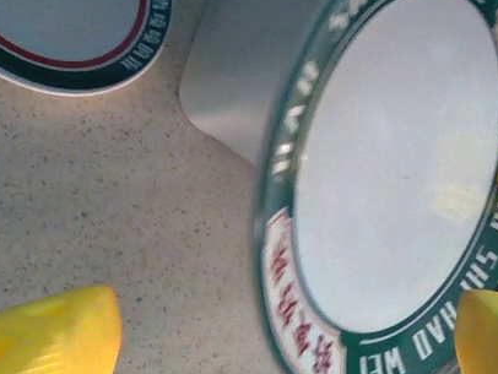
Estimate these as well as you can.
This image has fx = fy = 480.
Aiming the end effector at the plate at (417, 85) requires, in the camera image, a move up.
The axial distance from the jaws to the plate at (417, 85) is 0.100 m.
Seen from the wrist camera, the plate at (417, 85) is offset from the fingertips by 0.048 m to the right.
